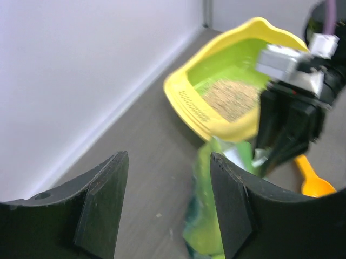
remaining stroke from the fingertips to the litter box located at (181, 89) = 35.3 cm
the litter box located at (181, 89) left/right of gripper = Right
